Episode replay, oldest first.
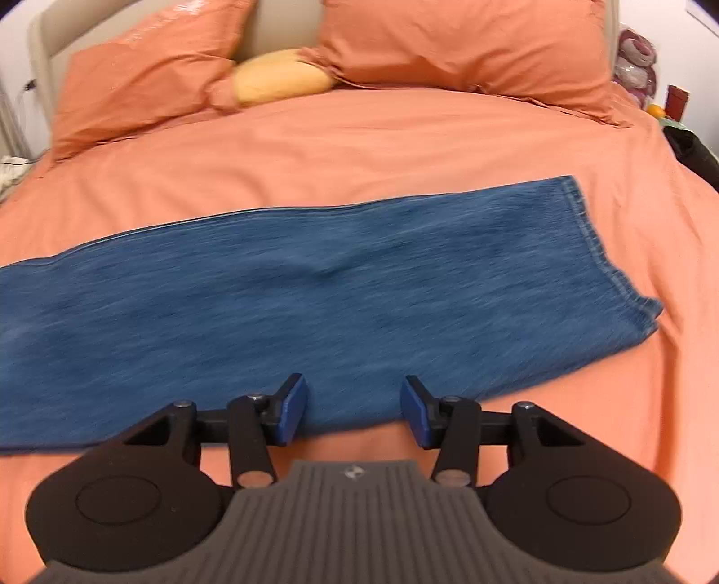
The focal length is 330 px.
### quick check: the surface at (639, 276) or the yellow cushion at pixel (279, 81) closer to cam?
surface at (639, 276)

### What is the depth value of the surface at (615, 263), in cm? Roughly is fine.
24

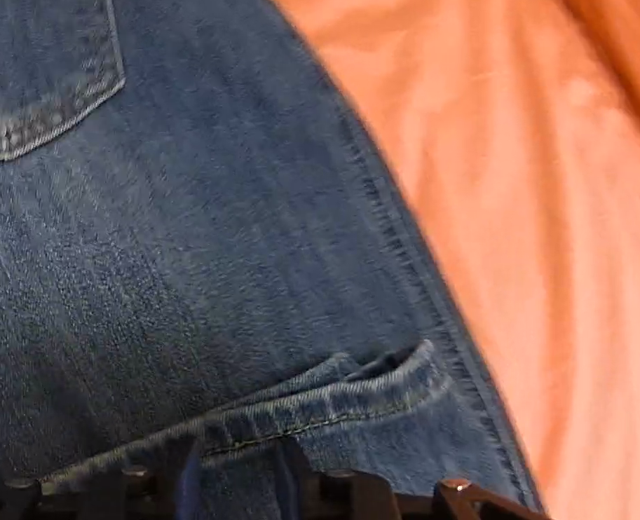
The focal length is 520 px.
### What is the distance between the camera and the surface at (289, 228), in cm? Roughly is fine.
22

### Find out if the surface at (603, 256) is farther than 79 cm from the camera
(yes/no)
No.

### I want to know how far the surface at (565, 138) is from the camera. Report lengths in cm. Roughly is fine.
38

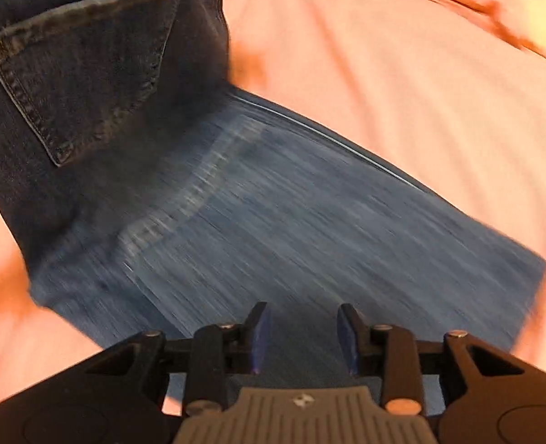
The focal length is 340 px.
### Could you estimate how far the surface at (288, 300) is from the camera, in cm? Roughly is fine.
24

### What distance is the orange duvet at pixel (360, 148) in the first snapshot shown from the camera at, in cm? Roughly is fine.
37

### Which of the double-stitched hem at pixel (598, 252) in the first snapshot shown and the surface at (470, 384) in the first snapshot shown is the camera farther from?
double-stitched hem at pixel (598, 252) in the first snapshot shown

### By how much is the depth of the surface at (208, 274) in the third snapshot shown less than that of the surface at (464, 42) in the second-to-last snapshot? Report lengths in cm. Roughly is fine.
12

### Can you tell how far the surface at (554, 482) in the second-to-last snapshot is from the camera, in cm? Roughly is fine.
24

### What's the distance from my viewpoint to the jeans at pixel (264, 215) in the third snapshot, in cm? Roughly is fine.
27

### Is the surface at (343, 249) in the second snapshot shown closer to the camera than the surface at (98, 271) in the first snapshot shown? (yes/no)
Yes.

